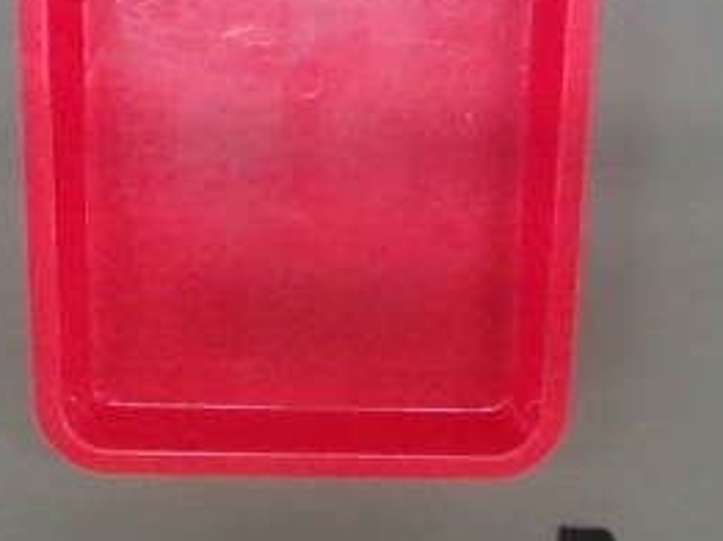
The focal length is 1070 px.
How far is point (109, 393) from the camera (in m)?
0.552
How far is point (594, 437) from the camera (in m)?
0.561
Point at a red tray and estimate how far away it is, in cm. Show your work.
Position in the image: (310, 125)
Edges: (22, 125), (588, 131)
Size in pixels = √((588 - 22)² + (131 - 125)²) = 566 px
Physical size ≈ 26.5 cm
Depth = focal length · physical size / size in pixels = 1070 · 26.5 / 566 = 50.1 cm
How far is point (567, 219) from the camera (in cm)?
51.2
